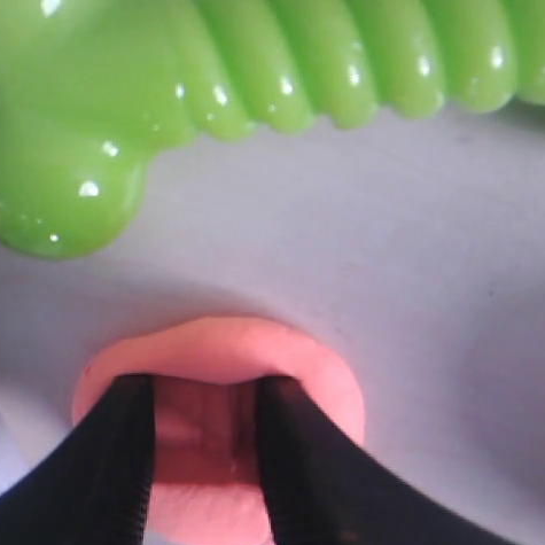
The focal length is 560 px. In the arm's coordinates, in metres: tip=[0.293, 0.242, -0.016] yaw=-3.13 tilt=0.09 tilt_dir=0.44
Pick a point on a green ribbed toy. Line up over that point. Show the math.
Green ribbed toy: pixel (96, 85)
Going straight down, the gripper lands at: (208, 411)
Offset right in the picture: about -0.018 m
Offset up in the picture: about 0.067 m
Picture right, in the arm's axes = (cos(yaw), sin(yaw)) = (cos(-3.13), sin(-3.13)) = (-1.000, -0.012)
Picture up, in the arm's axes = (-sin(yaw), cos(yaw)) = (0.012, -1.000)
Move = offset right * picture right + offset up * picture up = -0.018 * (-1.000, -0.012) + 0.067 * (0.012, -1.000) = (0.019, -0.067) m
New position = tip + move = (0.293, 0.242) + (0.019, -0.067) = (0.312, 0.175) m
Length of the move = sqrt(0.019^2 + (-0.067)^2) = 0.070 m
Lined up already (within 0.02 m)? 0.070 >= 0.02, so no
